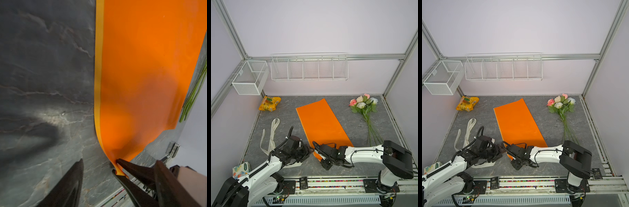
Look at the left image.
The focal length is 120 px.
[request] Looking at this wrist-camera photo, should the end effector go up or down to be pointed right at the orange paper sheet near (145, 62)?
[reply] up
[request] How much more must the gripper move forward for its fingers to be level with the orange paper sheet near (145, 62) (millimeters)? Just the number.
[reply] 96
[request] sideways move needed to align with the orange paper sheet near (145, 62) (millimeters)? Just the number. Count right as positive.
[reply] 41
